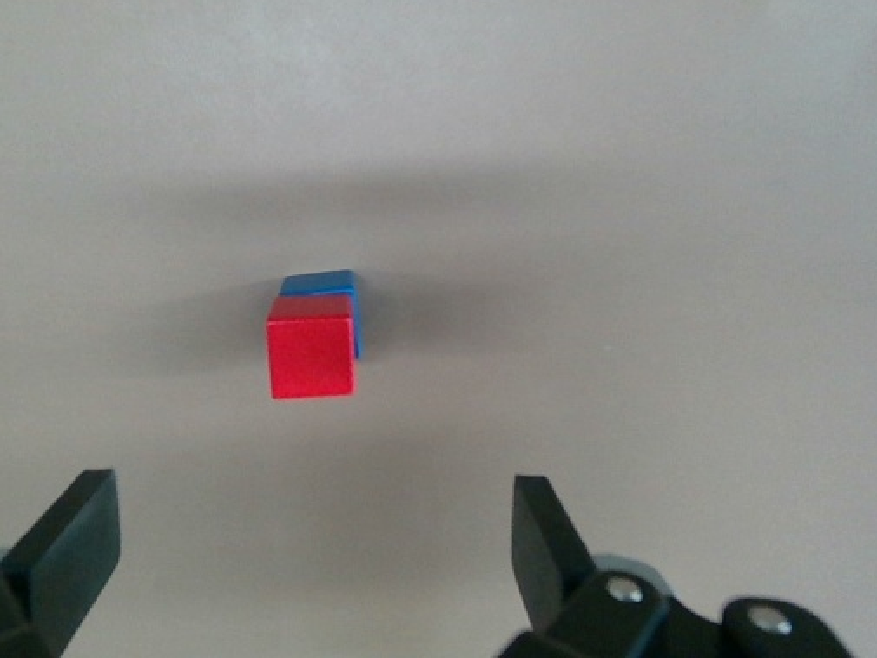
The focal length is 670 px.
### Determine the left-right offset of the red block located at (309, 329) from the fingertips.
1.9 cm left

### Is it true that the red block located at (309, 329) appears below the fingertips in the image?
no

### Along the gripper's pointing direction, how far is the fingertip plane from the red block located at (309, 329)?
~21.7 cm

